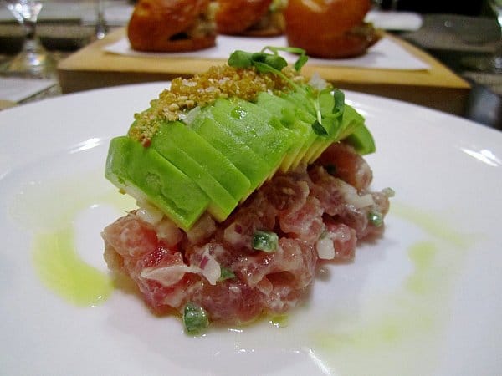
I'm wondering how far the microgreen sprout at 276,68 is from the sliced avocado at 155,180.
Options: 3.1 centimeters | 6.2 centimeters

6.2 centimeters

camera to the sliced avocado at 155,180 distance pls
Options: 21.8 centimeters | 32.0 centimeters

21.8 centimeters

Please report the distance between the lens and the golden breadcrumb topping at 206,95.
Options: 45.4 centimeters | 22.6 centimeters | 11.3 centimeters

22.6 centimeters

